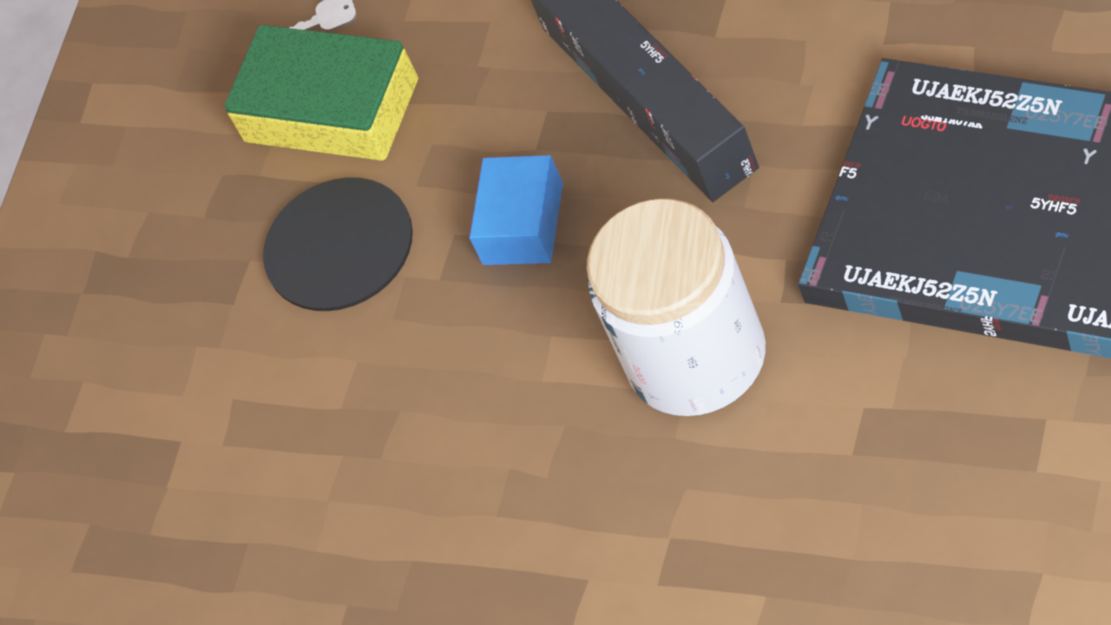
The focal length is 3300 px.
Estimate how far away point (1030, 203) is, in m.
1.947
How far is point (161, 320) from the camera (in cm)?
209.5
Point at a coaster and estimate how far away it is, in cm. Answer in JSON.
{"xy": [338, 244], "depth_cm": 208.6}
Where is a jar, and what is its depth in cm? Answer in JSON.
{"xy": [675, 307], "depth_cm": 186.0}
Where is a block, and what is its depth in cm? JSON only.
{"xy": [516, 210], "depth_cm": 202.8}
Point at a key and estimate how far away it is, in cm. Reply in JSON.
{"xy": [331, 16], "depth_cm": 218.9}
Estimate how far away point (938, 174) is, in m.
1.975
